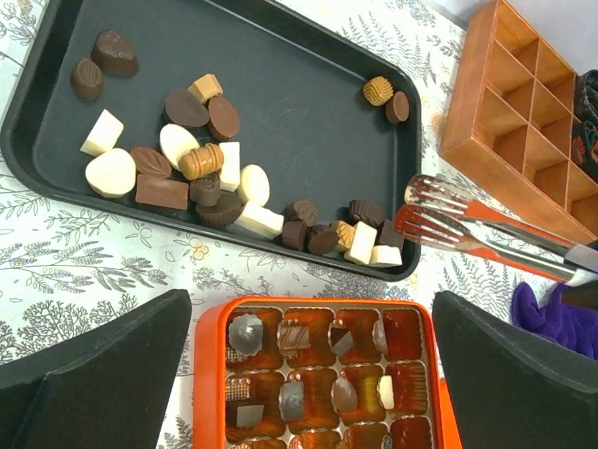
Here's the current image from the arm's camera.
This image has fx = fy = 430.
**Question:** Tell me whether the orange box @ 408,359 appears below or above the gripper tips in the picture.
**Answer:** In the picture, the orange box @ 408,359 is below the gripper tips.

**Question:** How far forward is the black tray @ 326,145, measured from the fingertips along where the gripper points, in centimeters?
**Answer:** The black tray @ 326,145: 26.2 centimeters.

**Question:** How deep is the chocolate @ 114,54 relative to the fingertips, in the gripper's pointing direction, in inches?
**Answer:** 9.1 inches more.

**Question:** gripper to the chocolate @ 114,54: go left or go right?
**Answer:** Left!

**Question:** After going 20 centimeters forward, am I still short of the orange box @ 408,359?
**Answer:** nope

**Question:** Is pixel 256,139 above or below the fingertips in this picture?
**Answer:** In the picture, pixel 256,139 is above the fingertips.

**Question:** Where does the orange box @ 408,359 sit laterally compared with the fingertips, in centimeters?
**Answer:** Roughly 7.7 centimeters to the right for the orange box @ 408,359.

